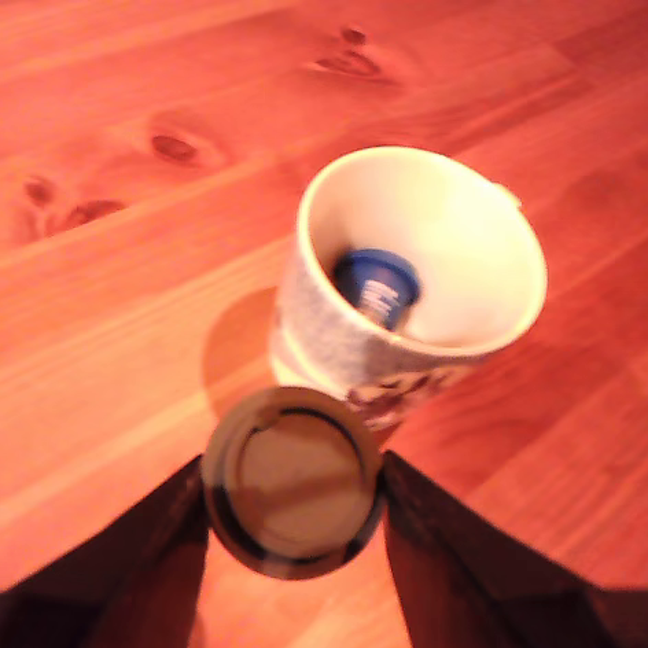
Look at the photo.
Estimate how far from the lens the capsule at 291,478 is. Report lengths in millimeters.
116 mm

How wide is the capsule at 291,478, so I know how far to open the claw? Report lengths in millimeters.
33 mm

